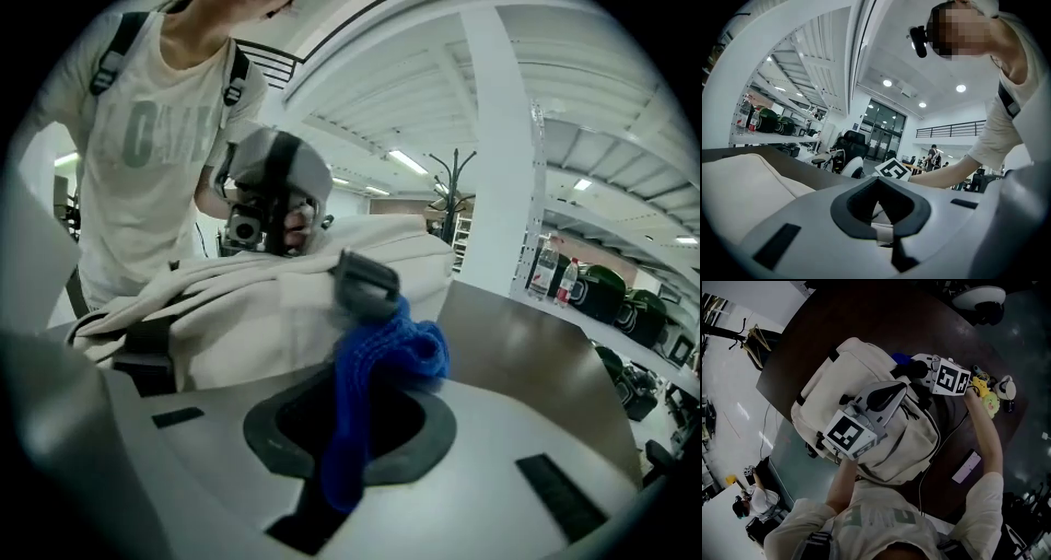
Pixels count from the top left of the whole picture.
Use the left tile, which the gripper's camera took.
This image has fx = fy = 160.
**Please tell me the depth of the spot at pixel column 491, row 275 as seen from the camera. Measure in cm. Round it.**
55

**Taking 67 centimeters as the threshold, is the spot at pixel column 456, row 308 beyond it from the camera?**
No.

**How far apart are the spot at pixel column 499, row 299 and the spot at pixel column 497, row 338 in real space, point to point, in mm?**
263

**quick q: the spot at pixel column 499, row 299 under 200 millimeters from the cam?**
No.

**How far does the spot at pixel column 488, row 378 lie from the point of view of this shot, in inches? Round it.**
6

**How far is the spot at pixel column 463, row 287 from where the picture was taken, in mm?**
486

